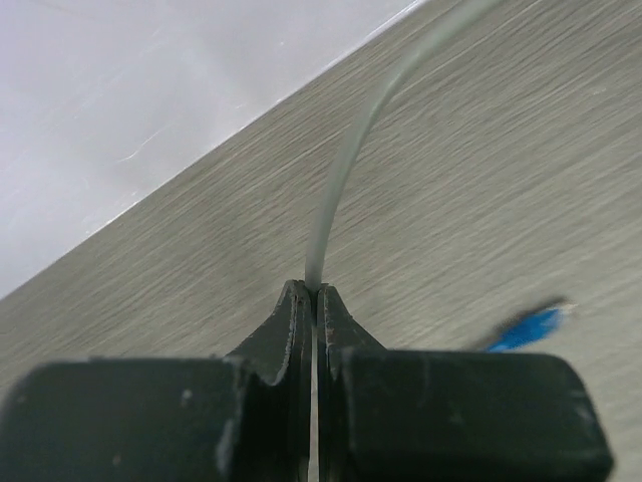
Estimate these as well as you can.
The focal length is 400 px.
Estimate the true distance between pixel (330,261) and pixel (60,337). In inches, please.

9.4 in.

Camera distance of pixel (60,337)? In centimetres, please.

32.0 cm.

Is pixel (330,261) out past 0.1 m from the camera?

Yes.

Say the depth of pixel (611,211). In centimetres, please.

21.4 cm.

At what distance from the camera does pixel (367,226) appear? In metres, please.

0.253 m.

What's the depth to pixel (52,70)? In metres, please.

0.179 m.

